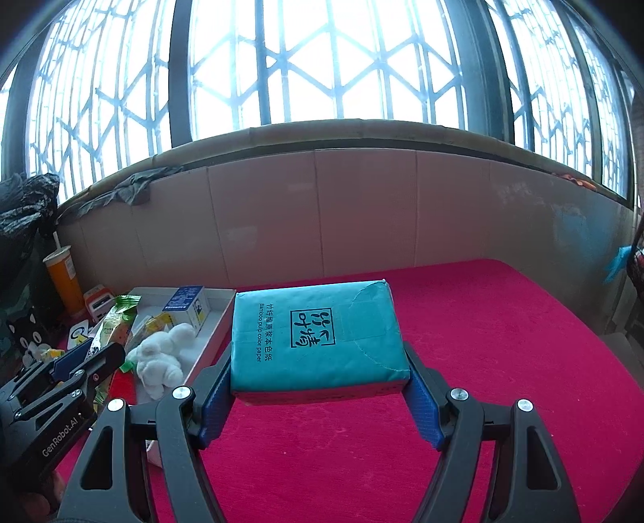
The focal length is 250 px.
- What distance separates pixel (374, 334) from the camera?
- About 99 millimetres from the camera.
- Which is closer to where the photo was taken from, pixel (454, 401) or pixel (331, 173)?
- Pixel (454, 401), I think.
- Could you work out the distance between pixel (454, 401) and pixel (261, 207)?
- Just about 433 millimetres.
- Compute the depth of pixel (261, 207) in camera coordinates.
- Around 436 millimetres.
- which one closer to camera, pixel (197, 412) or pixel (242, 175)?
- That's pixel (197, 412).
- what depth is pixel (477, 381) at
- The depth is 234 millimetres.
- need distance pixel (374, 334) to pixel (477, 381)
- Roughly 238 millimetres in a straight line.
